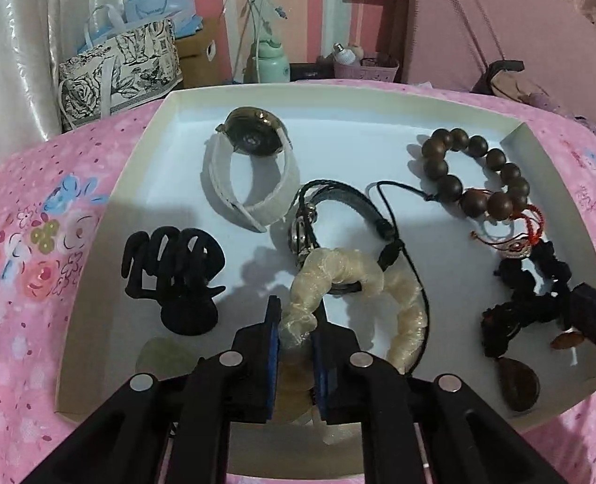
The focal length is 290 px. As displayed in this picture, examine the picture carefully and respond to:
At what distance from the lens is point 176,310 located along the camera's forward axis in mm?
131

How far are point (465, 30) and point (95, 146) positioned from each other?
955 mm

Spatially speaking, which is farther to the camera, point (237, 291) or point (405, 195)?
point (405, 195)

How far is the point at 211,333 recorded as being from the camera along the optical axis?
0.136 m

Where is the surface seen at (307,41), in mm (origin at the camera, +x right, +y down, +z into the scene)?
(33, -617, 739)

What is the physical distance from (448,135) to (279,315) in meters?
0.190

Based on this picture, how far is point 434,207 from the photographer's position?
0.589 feet

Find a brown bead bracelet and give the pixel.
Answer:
(471, 173)

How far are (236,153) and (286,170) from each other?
0.220ft

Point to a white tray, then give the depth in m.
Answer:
(161,131), 0.192 m

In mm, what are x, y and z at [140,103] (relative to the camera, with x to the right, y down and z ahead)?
(-279, -245, 416)

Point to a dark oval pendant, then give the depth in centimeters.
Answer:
(520,384), 10.9 centimeters

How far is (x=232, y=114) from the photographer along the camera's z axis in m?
0.166

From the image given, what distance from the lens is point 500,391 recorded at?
116mm

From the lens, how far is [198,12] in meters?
0.599

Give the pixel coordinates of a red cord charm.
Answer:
[522, 239]

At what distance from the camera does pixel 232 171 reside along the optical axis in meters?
0.191

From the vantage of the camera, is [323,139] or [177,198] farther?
[323,139]

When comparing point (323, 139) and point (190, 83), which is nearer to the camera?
point (323, 139)

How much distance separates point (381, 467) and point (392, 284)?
0.294 ft

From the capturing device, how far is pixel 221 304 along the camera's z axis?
145 mm

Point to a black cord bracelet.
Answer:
(341, 196)

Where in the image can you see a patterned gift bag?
(119, 66)
